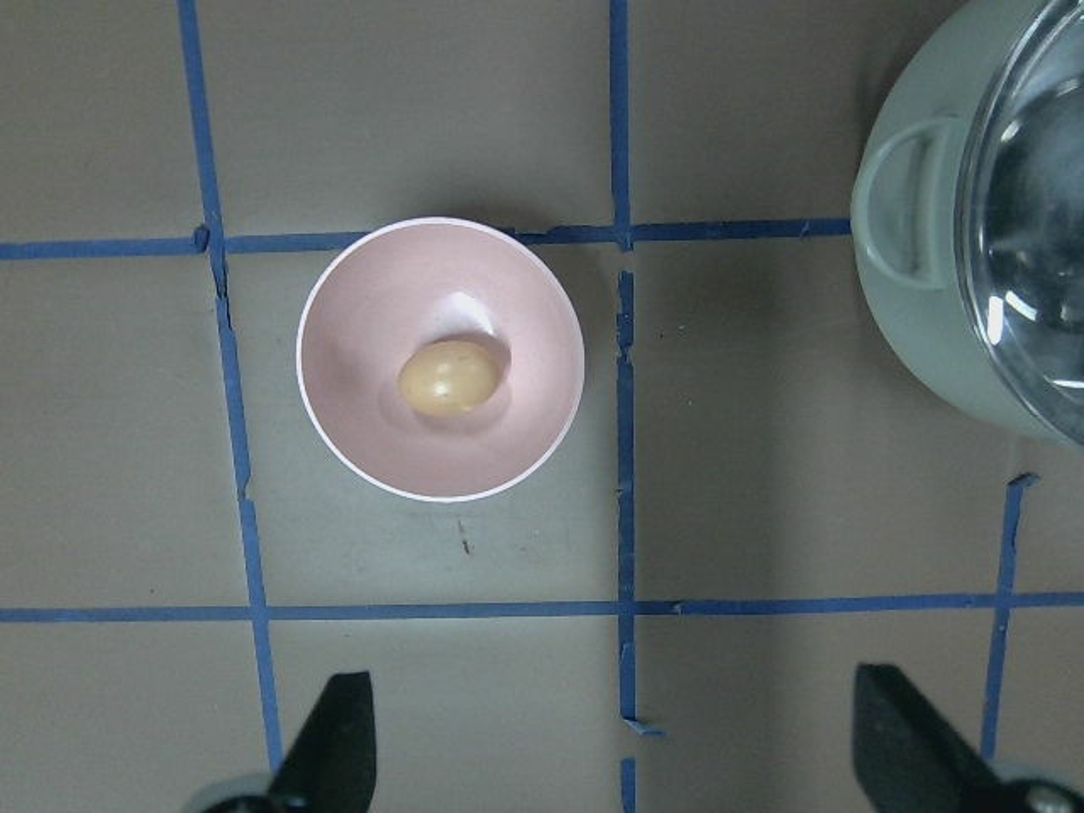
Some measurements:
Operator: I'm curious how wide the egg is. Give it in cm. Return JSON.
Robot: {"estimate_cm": 5.6}
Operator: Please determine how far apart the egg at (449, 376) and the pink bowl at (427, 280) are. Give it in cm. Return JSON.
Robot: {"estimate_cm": 6.0}
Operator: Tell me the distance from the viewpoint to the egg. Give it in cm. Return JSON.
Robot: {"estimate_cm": 43.3}
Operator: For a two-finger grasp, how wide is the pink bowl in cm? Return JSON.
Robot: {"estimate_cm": 14.9}
